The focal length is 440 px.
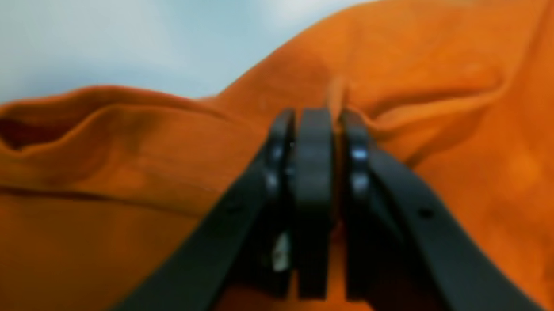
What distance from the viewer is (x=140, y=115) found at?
0.539 ft

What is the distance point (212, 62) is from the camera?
17.4 centimetres

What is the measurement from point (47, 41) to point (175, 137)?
0.245ft

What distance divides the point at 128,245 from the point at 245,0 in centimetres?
10.2

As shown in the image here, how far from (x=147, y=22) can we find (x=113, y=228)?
0.081 m

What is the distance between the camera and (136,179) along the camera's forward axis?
166 mm

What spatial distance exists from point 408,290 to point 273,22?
0.124 metres

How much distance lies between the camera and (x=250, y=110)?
159 mm

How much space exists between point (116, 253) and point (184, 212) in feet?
0.100

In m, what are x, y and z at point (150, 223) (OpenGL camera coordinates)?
(-0.045, -0.025, -0.163)

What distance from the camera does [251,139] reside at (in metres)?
0.156

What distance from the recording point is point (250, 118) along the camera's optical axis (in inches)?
6.21

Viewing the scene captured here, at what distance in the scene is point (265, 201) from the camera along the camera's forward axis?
88 millimetres

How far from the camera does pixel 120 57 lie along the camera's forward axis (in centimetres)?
18.4

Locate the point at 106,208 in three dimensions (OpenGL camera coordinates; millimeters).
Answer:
(-62, -20, -167)

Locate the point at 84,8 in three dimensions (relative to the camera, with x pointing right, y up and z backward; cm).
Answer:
(-7.6, 5.9, -18.9)

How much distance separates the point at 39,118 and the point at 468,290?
16.2 cm

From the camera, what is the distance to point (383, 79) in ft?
0.487
